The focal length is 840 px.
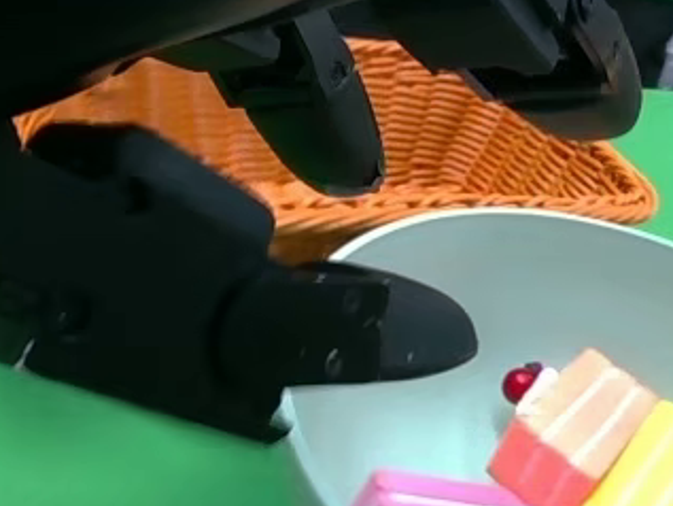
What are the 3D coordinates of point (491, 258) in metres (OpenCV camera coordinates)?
(0.060, 0.002, 0.321)

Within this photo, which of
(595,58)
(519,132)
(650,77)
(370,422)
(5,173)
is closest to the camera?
(5,173)

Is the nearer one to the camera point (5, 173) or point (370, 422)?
point (5, 173)

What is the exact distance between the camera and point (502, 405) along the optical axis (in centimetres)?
32.7

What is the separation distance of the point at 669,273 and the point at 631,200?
0.05m

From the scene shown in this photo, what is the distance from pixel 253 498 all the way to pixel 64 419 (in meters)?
0.08

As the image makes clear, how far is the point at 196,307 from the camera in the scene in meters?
0.11

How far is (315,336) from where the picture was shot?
127 mm

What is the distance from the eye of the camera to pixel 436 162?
504 mm

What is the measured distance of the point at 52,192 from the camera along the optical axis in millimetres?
98

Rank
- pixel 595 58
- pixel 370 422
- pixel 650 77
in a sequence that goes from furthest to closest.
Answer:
pixel 650 77 → pixel 370 422 → pixel 595 58

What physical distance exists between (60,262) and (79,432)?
24.6 centimetres

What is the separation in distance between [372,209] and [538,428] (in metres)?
0.10

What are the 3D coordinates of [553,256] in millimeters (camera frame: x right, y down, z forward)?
(86, 2, 325)

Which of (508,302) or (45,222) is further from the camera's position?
(508,302)

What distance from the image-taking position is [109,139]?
0.11 metres

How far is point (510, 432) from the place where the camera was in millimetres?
281

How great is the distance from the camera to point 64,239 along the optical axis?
0.328 ft

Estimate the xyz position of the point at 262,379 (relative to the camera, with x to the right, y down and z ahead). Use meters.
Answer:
(-0.010, 0.017, 0.121)

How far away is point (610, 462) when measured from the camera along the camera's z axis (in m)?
0.27

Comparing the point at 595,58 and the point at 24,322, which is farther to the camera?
the point at 595,58

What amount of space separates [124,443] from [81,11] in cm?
27.5
